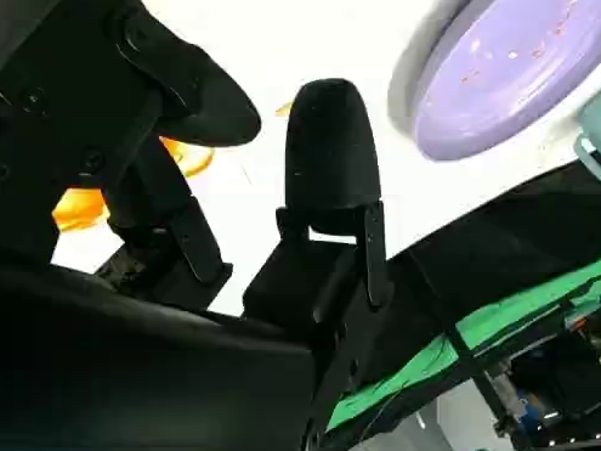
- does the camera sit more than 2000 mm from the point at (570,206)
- No.
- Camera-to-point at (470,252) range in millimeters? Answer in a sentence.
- The camera sees the point at (470,252) at a depth of 899 mm.
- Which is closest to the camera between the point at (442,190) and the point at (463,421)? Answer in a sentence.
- In this photo, of the point at (442,190) and the point at (463,421), the one closer to the camera is the point at (442,190).
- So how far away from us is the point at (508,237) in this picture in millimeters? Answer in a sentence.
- Seen from the camera, the point at (508,237) lies at a depth of 903 mm.
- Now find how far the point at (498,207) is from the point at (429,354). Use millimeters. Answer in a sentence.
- The real-world distance between the point at (429,354) and the point at (498,207) is approximately 328 mm.
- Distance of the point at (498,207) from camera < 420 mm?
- No.
